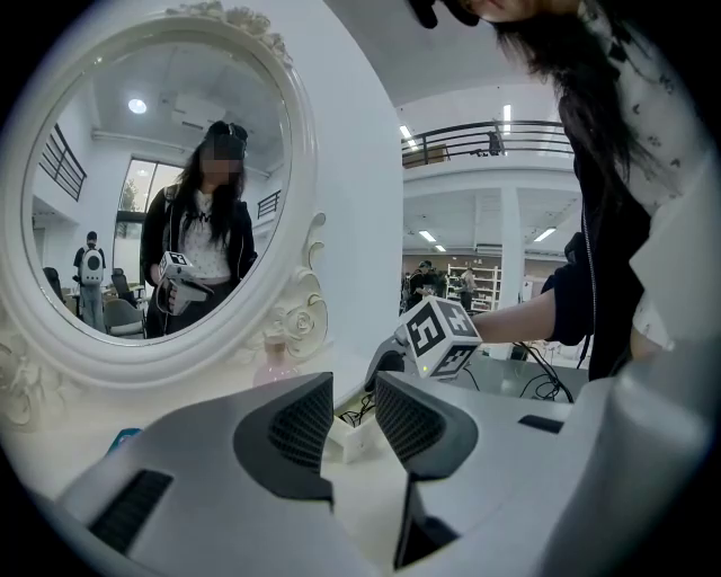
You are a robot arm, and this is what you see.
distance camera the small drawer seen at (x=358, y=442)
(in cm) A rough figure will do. 20
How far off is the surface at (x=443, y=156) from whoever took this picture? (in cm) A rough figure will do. 233
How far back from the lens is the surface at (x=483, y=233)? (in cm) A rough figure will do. 345
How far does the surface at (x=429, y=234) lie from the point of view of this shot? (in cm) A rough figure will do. 406
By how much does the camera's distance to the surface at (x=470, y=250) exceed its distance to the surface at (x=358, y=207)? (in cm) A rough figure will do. 361
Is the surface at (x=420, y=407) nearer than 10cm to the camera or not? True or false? True.
